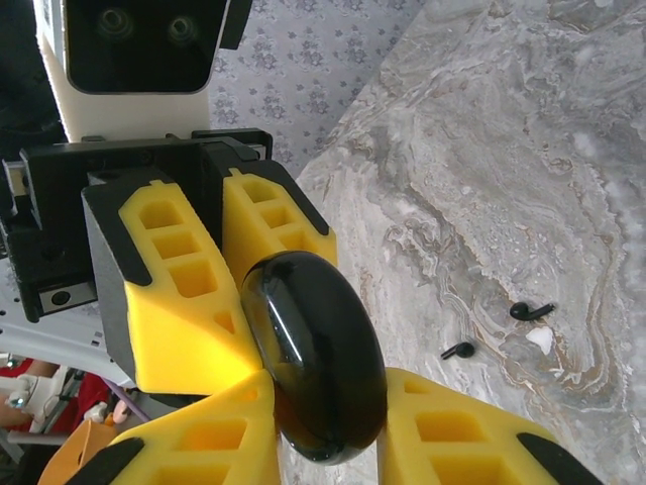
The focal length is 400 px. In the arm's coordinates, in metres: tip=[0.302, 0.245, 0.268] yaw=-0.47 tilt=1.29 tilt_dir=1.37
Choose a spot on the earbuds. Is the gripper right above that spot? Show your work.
Earbuds: pixel (520, 311)
Where the gripper would land: (329, 392)
Gap right in the image ≈ -0.011 m, ignoring height (the point only appears right of the landing spot because of the viewpoint)
Gap up in the image ≈ 0.132 m
Image right, in the arm's axes = (cos(yaw), sin(yaw)) = (cos(-0.47), sin(-0.47)) = (0.892, -0.453)
Image up, in the arm's axes = (-sin(yaw), cos(yaw)) = (0.453, 0.892)
Move = gap right * image right + gap up * image up = -0.011 * (0.892, -0.453) + 0.132 * (0.453, 0.892) = (0.050, 0.123) m
New position = tip + move = (0.302, 0.245) + (0.050, 0.123) = (0.352, 0.368) m
Distance to move = sqrt(0.050^2 + 0.123^2) = 0.133 m
Lined up (within 0.02 m)? 0.133 >= 0.02, so no
